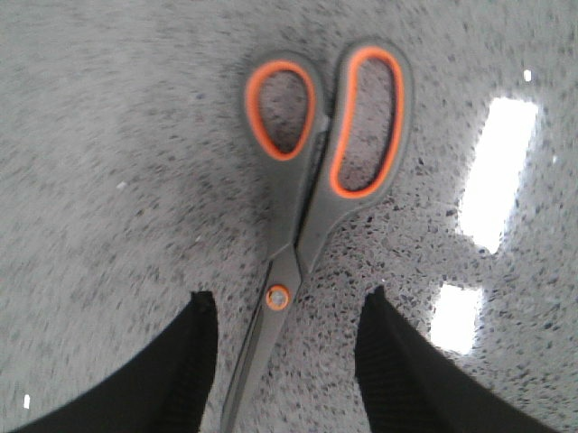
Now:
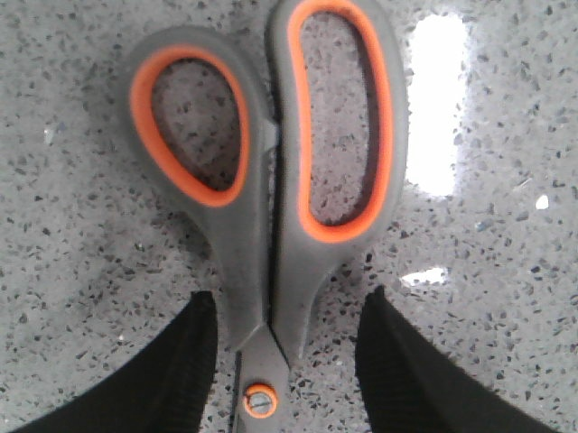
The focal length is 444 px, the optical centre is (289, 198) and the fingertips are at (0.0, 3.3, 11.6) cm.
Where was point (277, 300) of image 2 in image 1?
[303, 230]
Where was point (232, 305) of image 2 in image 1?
[274, 227]
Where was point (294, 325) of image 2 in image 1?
[311, 248]
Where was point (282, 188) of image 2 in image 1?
[323, 158]
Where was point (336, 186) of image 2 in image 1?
[358, 167]
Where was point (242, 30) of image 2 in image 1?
[323, 60]
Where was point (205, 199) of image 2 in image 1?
[274, 154]
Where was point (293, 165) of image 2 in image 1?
[333, 144]
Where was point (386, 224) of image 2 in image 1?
[382, 193]
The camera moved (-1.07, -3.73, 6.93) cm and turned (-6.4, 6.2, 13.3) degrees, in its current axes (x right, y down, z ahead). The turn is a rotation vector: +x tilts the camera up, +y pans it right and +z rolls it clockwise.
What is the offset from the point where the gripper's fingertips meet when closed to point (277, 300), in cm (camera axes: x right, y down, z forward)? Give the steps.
Match in image 1: (303, 230)
Lens distortion: small
Without the rotation = (303, 230) rotated by (6.4, -6.2, -13.3) degrees = (257, 182)
Disparity in y = 182 - 300 = -118 px
Pixels from centre = 182 - 198 = -16 px
Depth = (focal length · move down - pixels from centre · move ahead) / disparity = (444 · (-3.73) - (-16) · 6.93) / (-118) = (-1656.12 - (-110.88)) / (-118) = -1545.24 / (-118) = 13.1 cm
Right of the camera = (x - centre x) · depth / focal length = (277 - 289) · 13.1 / 444 = -0.4 cm
Down from the camera = (y - centre y) · depth / focal length = (300 - 198) · 13.1 / 444 = 3.0 cm
From the fingertips = (right, down, depth) - fingertips = (-0.4, 3.0, 13.1) - (0.0, 3.3, 11.6) = (-0.4, -0.3, 1.5) cm
Between the fingers? maybe
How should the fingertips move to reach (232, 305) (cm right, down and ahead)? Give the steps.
Match in image 1: (274, 227)
Lens distortion: small
Without the rotation = (274, 227) rotated by (6.4, -6.2, -13.3) degrees = (227, 186)
Disparity in y = 186 - 305 = -119 px
Pixels from centre = 186 - 198 = -12 px
Depth = (focal length · move down - pixels from centre · move ahead) / disparity = (444 · (-3.73) - (-12) · 6.93) / (-119) = (-1656.12 - (-83.16)) / (-119) = -1572.96 / (-119) = 13.2 cm
Right of the camera = (x - centre x) · depth / focal length = (232 - 289) · 13.2 / 444 = -1.7 cm
Down from the camera = (y - centre y) · depth / focal length = (305 - 198) · 13.2 / 444 = 3.2 cm
From the fingertips = (right, down, depth) - fingertips = (-1.7, 3.2, 13.2) - (0.0, 3.3, 11.6) = (-1.7, -0.1, 1.6) cm
Between the fingers? no
